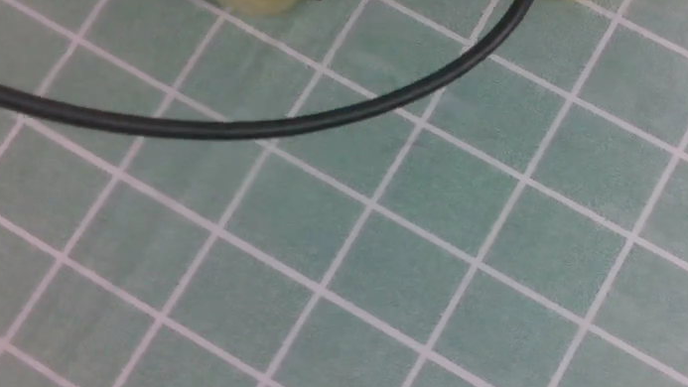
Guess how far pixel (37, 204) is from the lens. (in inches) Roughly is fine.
about 15in
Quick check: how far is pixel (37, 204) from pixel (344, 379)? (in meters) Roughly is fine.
about 0.15m
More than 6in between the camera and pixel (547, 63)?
yes
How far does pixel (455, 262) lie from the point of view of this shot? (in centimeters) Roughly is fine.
about 35cm
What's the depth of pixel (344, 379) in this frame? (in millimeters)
about 346mm
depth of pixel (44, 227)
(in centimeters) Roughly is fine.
about 39cm
